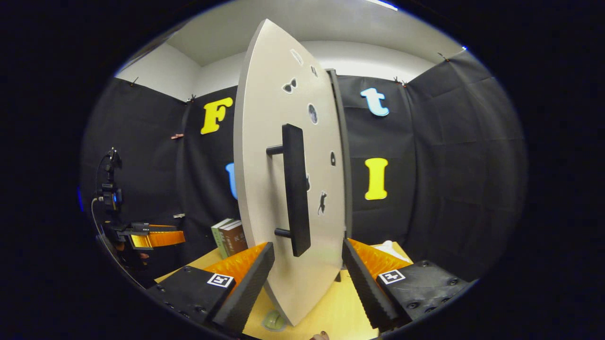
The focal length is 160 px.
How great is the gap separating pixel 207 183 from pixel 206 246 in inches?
23.09

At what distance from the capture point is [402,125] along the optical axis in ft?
2.79

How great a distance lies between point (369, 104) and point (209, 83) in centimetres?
144.4

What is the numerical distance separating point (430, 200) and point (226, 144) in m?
1.44

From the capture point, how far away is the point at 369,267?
0.274 feet

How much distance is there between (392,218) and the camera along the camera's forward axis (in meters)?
0.90

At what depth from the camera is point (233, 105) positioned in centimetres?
93.5

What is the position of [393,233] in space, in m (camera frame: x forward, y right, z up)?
(0.906, 0.669, -0.503)

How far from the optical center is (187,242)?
0.80 meters

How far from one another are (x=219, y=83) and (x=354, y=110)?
1206mm

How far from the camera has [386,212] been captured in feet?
2.96

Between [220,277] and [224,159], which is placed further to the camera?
[224,159]

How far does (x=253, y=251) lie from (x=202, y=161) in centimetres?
111.2

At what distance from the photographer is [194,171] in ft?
3.13

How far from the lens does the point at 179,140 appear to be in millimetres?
947

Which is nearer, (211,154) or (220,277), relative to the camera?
(220,277)

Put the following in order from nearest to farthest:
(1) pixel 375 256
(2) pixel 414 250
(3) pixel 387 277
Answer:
(3) pixel 387 277 → (1) pixel 375 256 → (2) pixel 414 250

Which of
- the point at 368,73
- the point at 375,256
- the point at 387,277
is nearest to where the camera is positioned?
the point at 387,277

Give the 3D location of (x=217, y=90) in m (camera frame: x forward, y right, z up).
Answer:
(0.954, -0.724, 0.800)

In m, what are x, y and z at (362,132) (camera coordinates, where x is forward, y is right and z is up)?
(0.881, 0.374, 0.297)

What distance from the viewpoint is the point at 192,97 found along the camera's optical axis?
967 millimetres

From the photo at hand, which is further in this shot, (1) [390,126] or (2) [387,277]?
(1) [390,126]

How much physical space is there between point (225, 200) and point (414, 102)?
1590 mm
